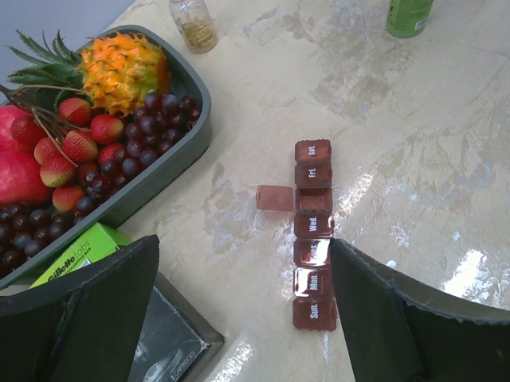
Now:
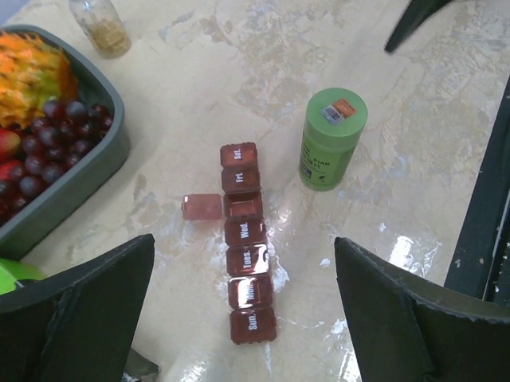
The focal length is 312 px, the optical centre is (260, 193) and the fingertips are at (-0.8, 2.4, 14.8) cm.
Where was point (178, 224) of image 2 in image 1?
[251, 212]
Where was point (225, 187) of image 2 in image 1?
[297, 181]
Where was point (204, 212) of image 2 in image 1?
[275, 202]
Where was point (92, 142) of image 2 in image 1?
[181, 130]
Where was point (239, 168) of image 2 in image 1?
[312, 164]
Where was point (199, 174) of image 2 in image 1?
[273, 167]
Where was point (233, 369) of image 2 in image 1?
[292, 352]
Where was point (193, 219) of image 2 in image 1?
[264, 208]
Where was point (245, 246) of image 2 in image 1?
[312, 239]
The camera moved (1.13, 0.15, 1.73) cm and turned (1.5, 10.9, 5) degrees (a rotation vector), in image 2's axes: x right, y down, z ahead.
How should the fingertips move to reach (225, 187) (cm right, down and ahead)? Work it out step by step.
In image 1: (297, 181)
Lens distortion: small
Corrected for the turn = (297, 181) rotated by (-1.5, -10.9, -5) degrees = (237, 189)
Parallax in x = 237 - 225 = 12 px
Pixels from centre = 237 - 260 = -23 px
Depth = (focal length * move right - pixels from centre * move ahead) / parallax = (312 * 1.13 - (-23) * 1.73) / 12 = (352.56 - (-39.79)) / 12 = 392.35 / 12 = 32.7 cm
Right of the camera = (x - centre x) * depth / focal length = (225 - 260) * 32.7 / 312 = -3.7 cm
Down from the camera = (y - centre y) * depth / focal length = (187 - 193) * 32.7 / 312 = -0.6 cm
Offset = (right, down, depth) - fingertips = (-3.7, -0.6, 32.7) - (-0.8, 2.4, 14.8) = (-2.9, -3.0, 17.9) cm
Between the fingers? no
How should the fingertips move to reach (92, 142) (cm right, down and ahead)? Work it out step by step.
In image 1: (181, 130)
Lens distortion: small, but there's too little parallax to triangulate reliably
Depth by eye ~ 33.2 cm
Right of the camera = (x - centre x) * depth / focal length = (92 - 260) * 33.2 / 312 = -17.9 cm
Down from the camera = (y - centre y) * depth / focal length = (142 - 193) * 33.2 / 312 = -5.4 cm
Offset = (right, down, depth) - fingertips = (-17.9, -5.4, 33.2) - (-0.8, 2.4, 14.8) = (-17.1, -7.8, 18.4) cm
Between the fingers? no
